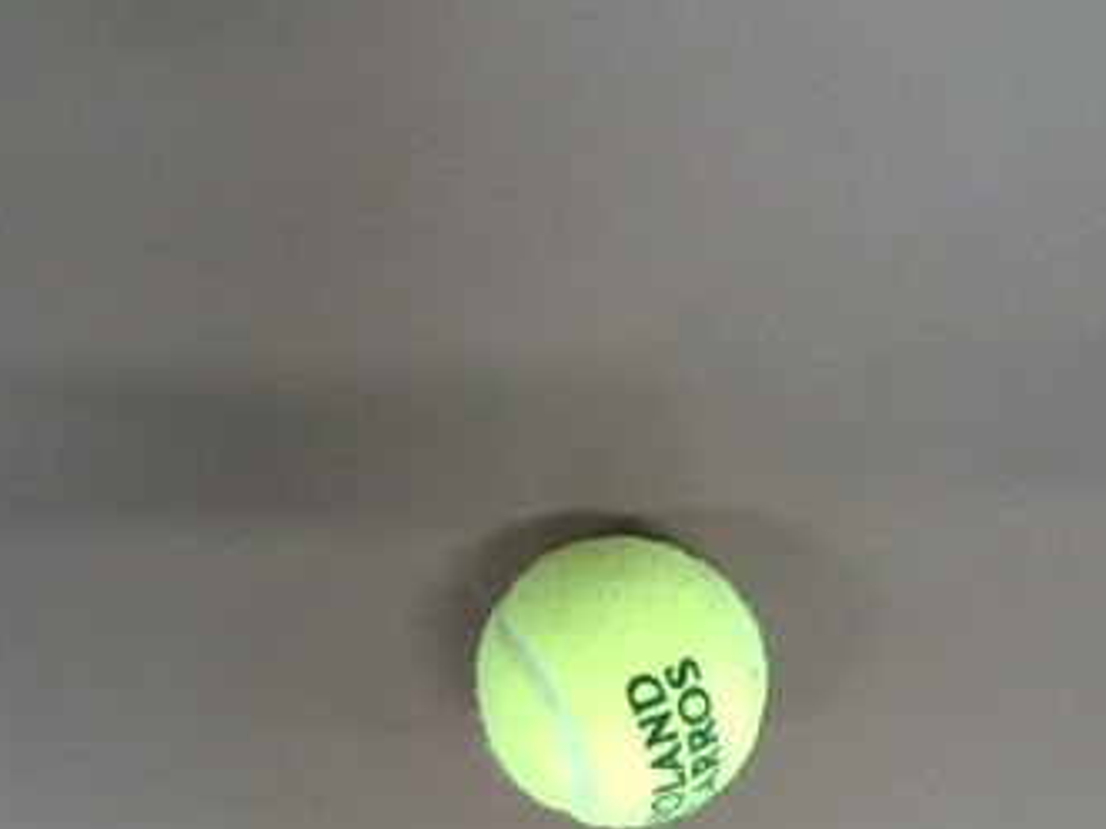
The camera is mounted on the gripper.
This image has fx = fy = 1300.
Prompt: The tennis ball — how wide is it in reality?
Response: 6.5 cm

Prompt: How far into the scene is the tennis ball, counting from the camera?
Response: 27.6 cm

